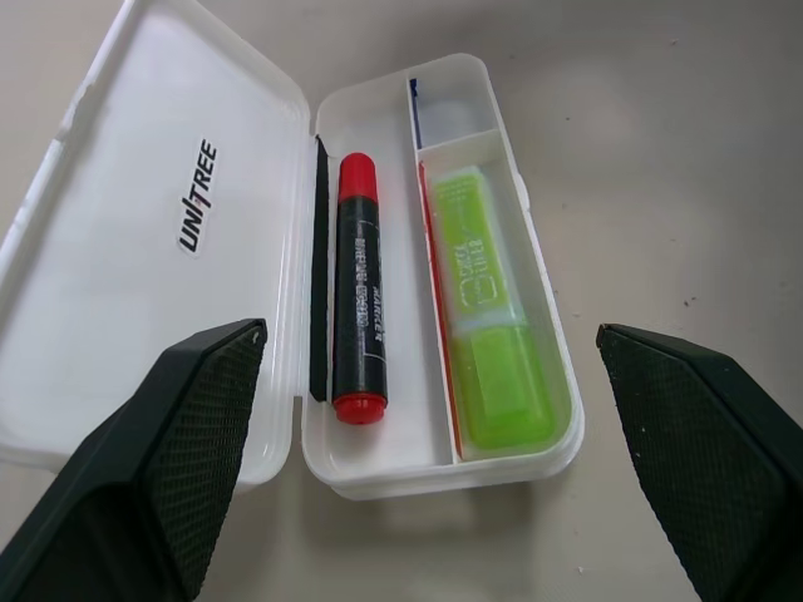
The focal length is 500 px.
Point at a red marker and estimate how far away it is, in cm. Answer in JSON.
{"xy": [358, 383], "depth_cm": 16.3}
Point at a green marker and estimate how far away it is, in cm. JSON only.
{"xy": [503, 404], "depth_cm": 14.9}
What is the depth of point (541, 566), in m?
0.134
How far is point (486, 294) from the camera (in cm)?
17.0
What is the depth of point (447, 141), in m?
0.236
